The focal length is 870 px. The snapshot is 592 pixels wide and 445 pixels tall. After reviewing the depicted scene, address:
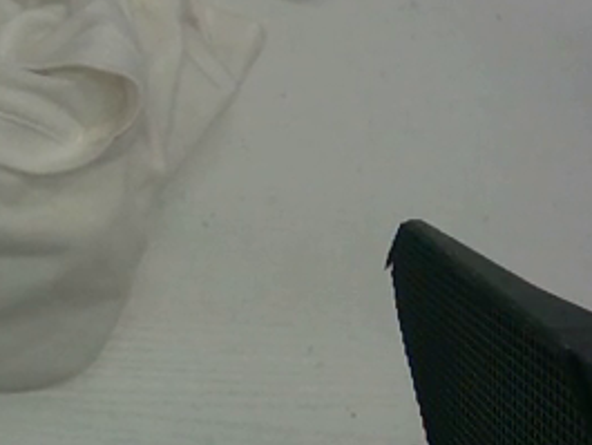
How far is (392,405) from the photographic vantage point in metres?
0.44

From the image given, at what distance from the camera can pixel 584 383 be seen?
3.70 inches

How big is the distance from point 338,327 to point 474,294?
12.94 inches

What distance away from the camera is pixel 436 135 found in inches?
19.98

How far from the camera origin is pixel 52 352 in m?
0.37

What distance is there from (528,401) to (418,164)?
0.40 m

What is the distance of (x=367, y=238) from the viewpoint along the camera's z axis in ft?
1.54

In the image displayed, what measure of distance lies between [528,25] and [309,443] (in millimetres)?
302

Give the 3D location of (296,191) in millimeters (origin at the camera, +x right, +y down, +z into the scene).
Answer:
(-1, -17, 462)

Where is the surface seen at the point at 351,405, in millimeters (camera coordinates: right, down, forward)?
(25, 87, 436)

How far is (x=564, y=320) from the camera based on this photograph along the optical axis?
10.8cm

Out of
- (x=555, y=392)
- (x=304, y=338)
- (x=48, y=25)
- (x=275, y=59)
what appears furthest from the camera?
(x=275, y=59)

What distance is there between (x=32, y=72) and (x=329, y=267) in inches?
7.83

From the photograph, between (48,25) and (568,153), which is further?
(568,153)

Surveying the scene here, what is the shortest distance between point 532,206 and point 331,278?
13.6 cm

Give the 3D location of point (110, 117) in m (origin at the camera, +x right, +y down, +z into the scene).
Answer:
(-0.070, -0.040, 0.324)

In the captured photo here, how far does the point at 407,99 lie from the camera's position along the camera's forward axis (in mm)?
509

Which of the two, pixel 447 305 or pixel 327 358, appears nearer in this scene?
pixel 447 305

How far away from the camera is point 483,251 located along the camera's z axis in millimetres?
494

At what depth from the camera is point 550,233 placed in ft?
1.69

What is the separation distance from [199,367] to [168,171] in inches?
3.66

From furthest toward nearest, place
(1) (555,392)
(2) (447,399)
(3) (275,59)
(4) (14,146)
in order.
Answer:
(3) (275,59)
(4) (14,146)
(2) (447,399)
(1) (555,392)

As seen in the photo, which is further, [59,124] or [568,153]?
[568,153]
